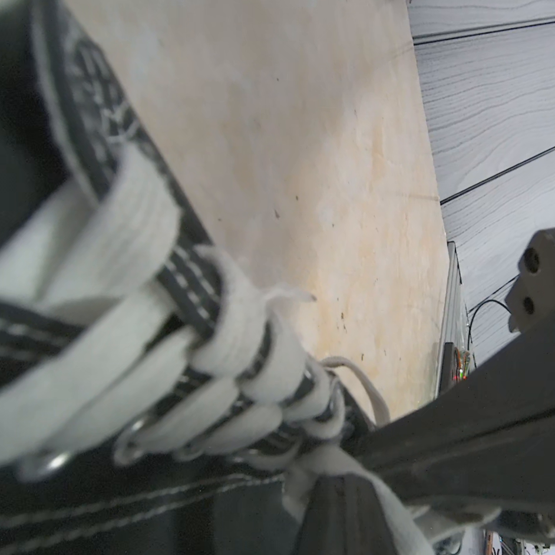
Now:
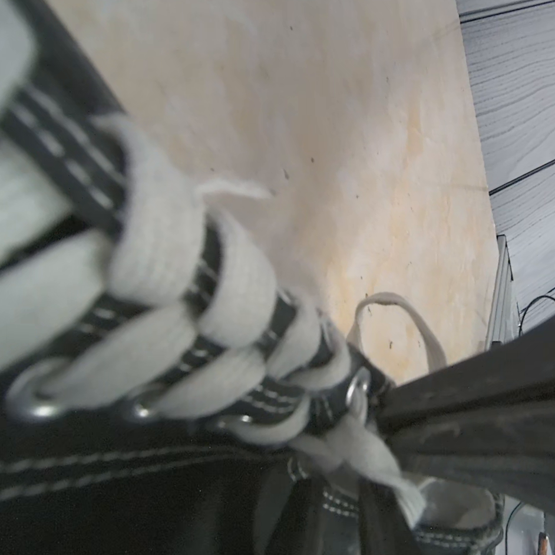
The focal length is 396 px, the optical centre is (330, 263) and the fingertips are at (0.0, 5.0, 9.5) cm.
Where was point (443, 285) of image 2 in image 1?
[404, 295]
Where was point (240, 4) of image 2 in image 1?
[237, 66]
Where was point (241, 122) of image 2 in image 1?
[240, 173]
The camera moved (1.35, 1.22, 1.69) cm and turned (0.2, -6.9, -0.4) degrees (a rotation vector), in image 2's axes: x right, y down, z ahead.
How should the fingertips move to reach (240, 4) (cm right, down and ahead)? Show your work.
In image 1: (237, 66)
Lens distortion: small
Without the rotation = (237, 66) rotated by (-0.2, 6.9, 0.4) degrees = (288, 71)
Parallax in y = 71 − 4 = 67 px
Pixels from centre = 71 − 263 = -192 px
Depth = (focal length × move down − pixels from centre × move ahead) / parallax = (396 × 1.22 − (-192) × 1.69) / 67 = (483.12 − (-324.48)) / 67 = 807.6 / 67 = 12.1 cm
Right of the camera ≈ -2.7 cm
Down from the camera ≈ -7.5 cm
From the fingertips = (right, down, depth) − fingertips = (-2.7, -7.5, 12.1) − (0.0, 5.0, 9.5) = (-2.7, -12.5, 2.6) cm
Between the fingers? no
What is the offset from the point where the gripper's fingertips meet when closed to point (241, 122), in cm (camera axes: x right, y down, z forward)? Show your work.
In image 1: (240, 173)
Lens distortion: small
Without the rotation = (240, 173) rotated by (-0.2, 6.9, 0.4) degrees = (290, 176)
Parallax in y = 176 − 122 = 54 px
Pixels from centre = 176 − 263 = -87 px
Depth = (focal length × move down − pixels from centre × move ahead) / parallax = (396 × 1.22 − (-87) × 1.69) / 54 = (483.12 − (-147.03)) / 54 = 630.15 / 54 = 11.7 cm
Right of the camera ≈ -2.6 cm
Down from the camera ≈ -3.9 cm
From the fingertips = (right, down, depth) − fingertips = (-2.6, -3.9, 11.7) − (0.0, 5.0, 9.5) = (-2.6, -8.9, 2.2) cm
Between the fingers? no
